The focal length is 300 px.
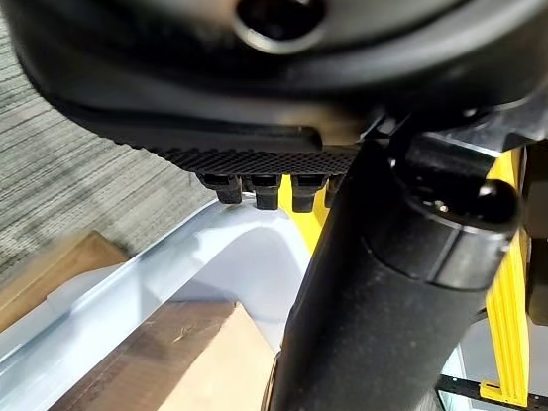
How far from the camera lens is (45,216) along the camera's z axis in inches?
20.27

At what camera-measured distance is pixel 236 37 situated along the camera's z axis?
0.152 ft

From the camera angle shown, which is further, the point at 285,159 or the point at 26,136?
the point at 26,136

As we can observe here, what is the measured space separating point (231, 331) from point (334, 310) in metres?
0.230

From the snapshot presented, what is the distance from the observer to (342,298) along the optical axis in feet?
0.206

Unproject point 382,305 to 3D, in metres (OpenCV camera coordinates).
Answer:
(0.022, 0.021, 0.059)

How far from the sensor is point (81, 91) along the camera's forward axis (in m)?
0.055

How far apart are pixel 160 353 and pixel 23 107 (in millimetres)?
480

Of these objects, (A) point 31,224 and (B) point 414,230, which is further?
(A) point 31,224

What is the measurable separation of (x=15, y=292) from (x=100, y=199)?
211 mm

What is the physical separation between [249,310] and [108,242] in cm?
28.5

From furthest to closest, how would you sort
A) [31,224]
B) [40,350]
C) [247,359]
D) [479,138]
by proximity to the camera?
1. [31,224]
2. [247,359]
3. [40,350]
4. [479,138]

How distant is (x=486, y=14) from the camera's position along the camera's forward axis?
0.128 ft

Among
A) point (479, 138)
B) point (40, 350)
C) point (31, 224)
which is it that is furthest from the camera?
point (31, 224)

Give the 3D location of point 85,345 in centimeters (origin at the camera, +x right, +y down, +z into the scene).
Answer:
(-9.1, 6.8, 14.3)

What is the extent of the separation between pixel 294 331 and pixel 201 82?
5.9 centimetres

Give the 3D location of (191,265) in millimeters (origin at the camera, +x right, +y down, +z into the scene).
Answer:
(-50, 38, 180)

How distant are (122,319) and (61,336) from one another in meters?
0.026

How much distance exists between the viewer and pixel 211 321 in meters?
0.277

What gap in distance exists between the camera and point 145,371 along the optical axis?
10.15 inches

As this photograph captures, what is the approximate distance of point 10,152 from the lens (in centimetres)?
49.3

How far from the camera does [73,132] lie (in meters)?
0.555

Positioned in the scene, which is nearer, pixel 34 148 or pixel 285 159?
pixel 285 159
